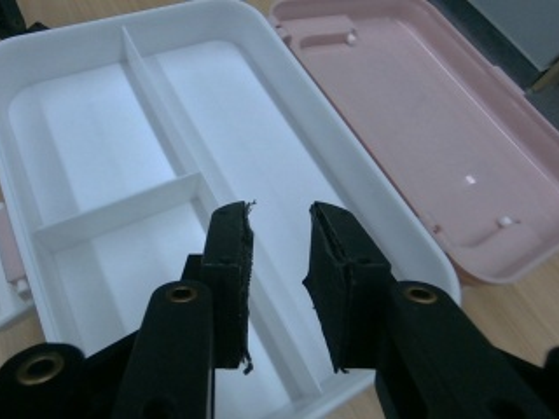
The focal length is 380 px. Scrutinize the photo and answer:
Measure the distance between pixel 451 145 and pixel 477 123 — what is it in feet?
0.168

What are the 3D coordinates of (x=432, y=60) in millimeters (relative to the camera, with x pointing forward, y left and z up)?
(444, -172, 169)

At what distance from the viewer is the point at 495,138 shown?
40.4 cm

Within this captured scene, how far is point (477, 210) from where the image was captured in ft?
1.168

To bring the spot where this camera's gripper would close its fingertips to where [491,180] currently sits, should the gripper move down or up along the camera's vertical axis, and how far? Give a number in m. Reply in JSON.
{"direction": "up", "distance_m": 0.034}

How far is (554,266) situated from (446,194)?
10.7cm

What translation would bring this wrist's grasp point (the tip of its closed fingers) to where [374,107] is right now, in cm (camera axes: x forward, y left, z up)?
(27.7, -9.5, 10.9)

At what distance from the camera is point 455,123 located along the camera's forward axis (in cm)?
40.3

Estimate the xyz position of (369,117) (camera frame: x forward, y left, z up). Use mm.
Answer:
(382, -87, 90)

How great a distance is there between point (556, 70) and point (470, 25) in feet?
1.137

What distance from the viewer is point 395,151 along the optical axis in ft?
1.209

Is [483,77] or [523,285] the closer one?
[523,285]

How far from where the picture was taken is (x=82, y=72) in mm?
269

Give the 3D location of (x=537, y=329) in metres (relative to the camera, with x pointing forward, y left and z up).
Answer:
(0.314, -0.201, -0.094)

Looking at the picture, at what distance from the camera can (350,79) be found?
0.402 metres

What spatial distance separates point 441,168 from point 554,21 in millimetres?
1314

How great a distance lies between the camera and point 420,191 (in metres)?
0.352

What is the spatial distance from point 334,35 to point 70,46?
27.4cm

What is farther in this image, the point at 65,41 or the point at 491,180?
the point at 491,180

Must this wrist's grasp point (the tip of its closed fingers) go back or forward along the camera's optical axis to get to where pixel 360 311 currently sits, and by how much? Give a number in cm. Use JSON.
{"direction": "back", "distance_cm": 3.7}

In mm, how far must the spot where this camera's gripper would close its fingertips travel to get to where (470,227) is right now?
286

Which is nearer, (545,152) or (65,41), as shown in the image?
(65,41)

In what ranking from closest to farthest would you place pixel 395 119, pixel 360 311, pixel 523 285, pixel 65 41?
1. pixel 360 311
2. pixel 65 41
3. pixel 523 285
4. pixel 395 119

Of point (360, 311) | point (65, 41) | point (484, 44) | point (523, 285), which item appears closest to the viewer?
point (360, 311)

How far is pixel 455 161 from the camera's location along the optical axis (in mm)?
378

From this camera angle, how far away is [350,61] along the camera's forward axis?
1.364 ft

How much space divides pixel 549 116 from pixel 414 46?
1.211 m
